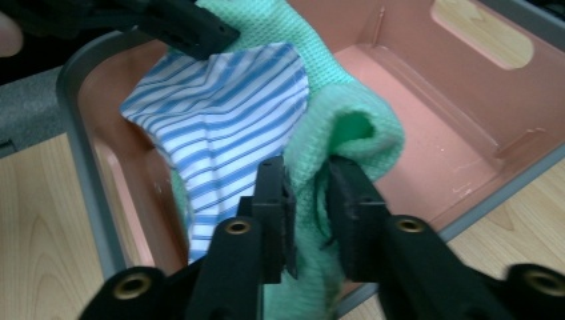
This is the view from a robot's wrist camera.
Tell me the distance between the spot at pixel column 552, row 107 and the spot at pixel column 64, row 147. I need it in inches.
About 14.2 in.
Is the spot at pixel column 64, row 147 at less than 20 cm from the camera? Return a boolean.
False
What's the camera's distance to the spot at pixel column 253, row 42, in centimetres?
About 13.3 cm.
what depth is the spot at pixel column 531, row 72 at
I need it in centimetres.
About 18.9 cm.
